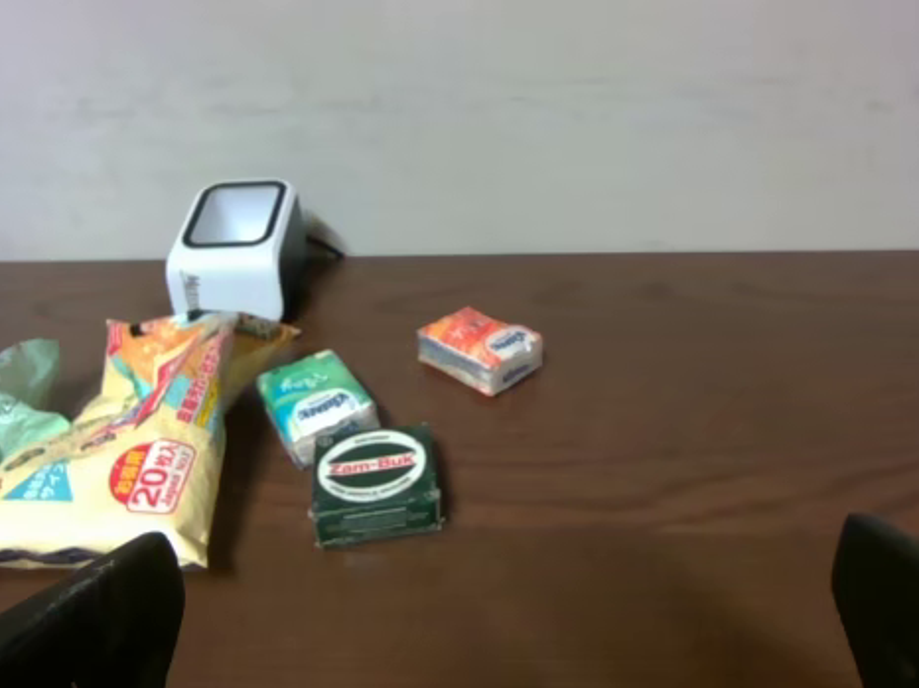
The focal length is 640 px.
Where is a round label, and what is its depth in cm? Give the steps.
Pixel: (371, 466)
Edge pixels: (318, 477), (424, 456)
Size in pixels = √((424 - 318)² + (477 - 456)²) = 108 px
Actual size ≈ 5.4 cm
Distance = focal length × actual size / size in pixels = 640 × 5.4 / 108 = 32.0 cm
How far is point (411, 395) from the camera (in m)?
0.422
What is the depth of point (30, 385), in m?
0.394
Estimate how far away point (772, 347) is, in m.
0.450
